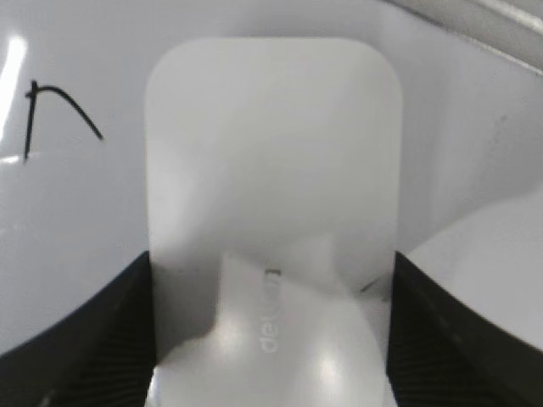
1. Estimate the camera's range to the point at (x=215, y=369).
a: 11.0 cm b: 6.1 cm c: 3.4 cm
a
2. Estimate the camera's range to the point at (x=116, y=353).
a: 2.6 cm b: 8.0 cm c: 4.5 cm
b
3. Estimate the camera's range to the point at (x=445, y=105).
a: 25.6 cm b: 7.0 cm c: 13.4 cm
c
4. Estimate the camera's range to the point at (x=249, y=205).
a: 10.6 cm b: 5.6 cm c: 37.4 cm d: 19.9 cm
a
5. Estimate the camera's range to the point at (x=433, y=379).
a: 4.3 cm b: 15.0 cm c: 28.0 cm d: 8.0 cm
d
